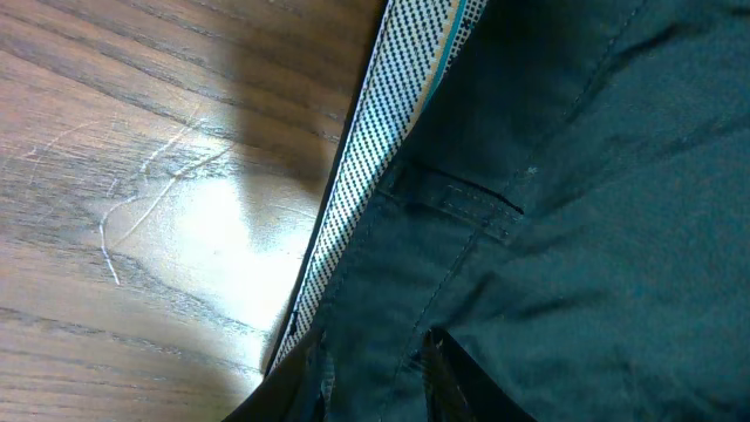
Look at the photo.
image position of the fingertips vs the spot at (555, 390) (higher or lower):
higher
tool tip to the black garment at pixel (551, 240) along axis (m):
0.053
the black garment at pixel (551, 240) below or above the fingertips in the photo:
above
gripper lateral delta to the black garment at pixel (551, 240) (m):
0.065 right
